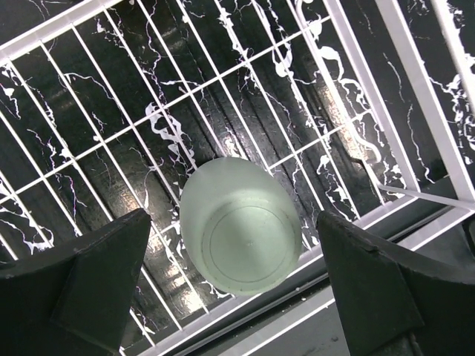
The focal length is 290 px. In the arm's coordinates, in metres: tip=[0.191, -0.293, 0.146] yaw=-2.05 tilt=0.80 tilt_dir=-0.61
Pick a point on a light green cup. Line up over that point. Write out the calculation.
Light green cup: at (241, 230)
Where the gripper would land: (234, 218)
Error right in the image ≈ 0.001 m
Error up in the image ≈ -0.002 m
Image right, in the arm's axes = (cos(yaw), sin(yaw)) = (cos(-2.05), sin(-2.05)) = (-0.461, -0.887)
Image up, in the arm's axes = (-sin(yaw), cos(yaw)) = (0.887, -0.461)
Move = error right · image right + error up · image up = 0.001 · (-0.461, -0.887) + (-0.002) · (0.887, -0.461) = (-0.002, 0.000) m
New position = tip + move = (0.191, -0.293) + (-0.002, 0.000) = (0.189, -0.293) m
Distance to move = √((-0.002)² + 0.000²) = 0.002 m
Lined up before the move (within 0.02 m)? 0.002 < 0.02, so yes
